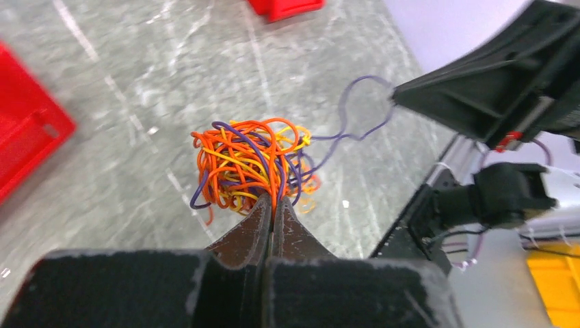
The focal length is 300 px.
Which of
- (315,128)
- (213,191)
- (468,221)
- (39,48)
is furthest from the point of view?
(468,221)

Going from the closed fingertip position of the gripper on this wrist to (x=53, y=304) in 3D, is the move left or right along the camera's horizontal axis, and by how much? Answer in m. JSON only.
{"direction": "left", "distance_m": 0.019}

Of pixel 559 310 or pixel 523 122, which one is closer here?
pixel 523 122

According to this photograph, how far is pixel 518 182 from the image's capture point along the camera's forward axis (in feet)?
1.281

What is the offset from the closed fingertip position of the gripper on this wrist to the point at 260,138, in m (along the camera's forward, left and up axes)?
(0.010, 0.009, 0.032)

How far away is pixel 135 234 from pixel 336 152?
265 mm

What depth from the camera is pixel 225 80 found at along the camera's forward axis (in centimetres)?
33.5

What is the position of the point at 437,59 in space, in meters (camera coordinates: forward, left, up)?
(0.655, -0.331, 0.237)

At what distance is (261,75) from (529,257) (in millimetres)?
726

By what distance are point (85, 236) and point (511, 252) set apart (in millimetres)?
769

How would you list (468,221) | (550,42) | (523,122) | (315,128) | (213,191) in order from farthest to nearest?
(468,221), (315,128), (523,122), (550,42), (213,191)

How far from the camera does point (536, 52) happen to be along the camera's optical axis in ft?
0.650

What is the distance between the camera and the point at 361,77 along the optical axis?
19.64 inches

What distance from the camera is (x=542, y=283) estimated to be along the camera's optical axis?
2.101 feet

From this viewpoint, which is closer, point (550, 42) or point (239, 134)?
point (239, 134)

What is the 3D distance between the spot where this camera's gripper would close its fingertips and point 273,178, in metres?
0.013

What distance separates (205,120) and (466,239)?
507 millimetres

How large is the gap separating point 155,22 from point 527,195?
1.624 ft

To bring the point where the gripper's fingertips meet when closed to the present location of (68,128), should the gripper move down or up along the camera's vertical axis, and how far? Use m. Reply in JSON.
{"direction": "up", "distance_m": 0.043}

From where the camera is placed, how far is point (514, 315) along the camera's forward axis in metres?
0.557

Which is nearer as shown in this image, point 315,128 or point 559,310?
point 315,128

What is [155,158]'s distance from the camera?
0.264 meters

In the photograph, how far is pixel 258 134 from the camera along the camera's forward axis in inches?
6.30

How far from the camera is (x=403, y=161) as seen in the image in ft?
1.626

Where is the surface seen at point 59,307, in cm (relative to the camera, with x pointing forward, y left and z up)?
(3.0, 2.4, -1.5)

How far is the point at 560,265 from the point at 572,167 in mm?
206

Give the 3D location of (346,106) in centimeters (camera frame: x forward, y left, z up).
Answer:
(45.0, -8.7, 9.1)
